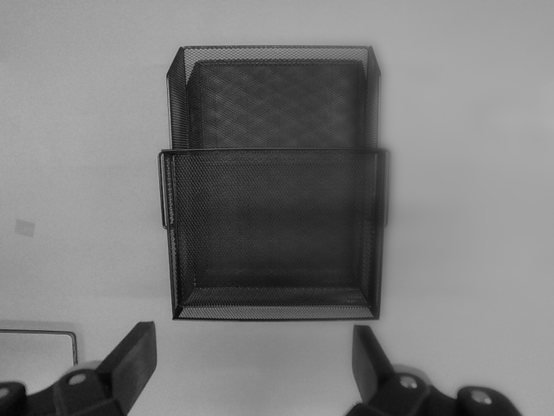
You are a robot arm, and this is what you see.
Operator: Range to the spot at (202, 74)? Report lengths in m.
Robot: 0.496 m
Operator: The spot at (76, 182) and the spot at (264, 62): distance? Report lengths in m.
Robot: 0.346 m
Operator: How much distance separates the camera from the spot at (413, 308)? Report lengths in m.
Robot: 0.554 m
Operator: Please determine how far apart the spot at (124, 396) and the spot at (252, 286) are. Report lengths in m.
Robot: 0.432 m
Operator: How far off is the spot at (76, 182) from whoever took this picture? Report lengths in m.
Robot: 0.523 m
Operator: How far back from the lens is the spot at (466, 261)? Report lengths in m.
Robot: 0.541 m
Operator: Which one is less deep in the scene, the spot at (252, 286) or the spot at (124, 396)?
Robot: the spot at (124, 396)
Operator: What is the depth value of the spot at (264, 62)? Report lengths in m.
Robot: 0.494 m
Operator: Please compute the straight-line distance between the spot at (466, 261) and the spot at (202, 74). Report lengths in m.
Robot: 0.507 m
